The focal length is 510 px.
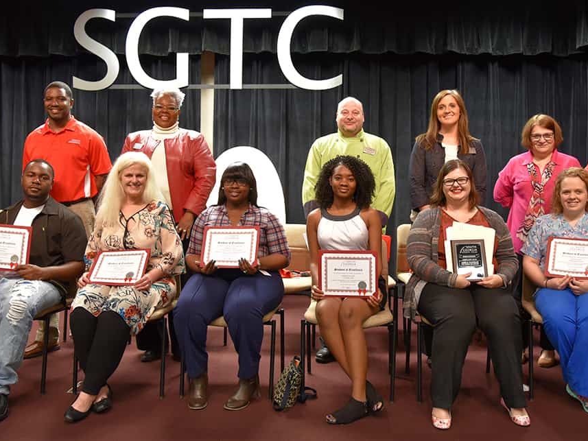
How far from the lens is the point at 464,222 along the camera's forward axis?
2.84 meters

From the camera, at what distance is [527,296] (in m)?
3.11

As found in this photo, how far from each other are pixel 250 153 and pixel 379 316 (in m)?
3.68

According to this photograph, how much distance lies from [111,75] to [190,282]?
3.49 metres

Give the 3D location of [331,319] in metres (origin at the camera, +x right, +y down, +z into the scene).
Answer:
(0.20, 0.53, 2.71)

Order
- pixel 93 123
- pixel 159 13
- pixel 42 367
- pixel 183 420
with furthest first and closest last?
pixel 93 123 > pixel 159 13 > pixel 42 367 > pixel 183 420

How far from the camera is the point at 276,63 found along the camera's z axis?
633cm

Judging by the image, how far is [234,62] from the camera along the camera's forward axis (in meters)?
5.51

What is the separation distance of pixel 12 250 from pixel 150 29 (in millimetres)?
3956

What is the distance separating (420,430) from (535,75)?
5.07 metres

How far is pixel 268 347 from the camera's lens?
157 inches

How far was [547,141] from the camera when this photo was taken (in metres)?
3.35

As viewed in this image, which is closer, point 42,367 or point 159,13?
point 42,367

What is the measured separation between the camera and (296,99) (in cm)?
643

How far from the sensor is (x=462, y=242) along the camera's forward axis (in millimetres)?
2735

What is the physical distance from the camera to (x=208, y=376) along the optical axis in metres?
3.36

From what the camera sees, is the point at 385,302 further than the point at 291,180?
No

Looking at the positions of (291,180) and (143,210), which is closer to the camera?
(143,210)

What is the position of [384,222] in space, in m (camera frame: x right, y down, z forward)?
(0.62, 0.01, 3.46)

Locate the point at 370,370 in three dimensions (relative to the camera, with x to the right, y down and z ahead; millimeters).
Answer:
(516, 1015, 3439)

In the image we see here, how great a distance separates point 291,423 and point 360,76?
4631mm

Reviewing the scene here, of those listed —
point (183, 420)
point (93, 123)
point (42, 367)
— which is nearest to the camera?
point (183, 420)

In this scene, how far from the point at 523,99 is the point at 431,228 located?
4066 millimetres
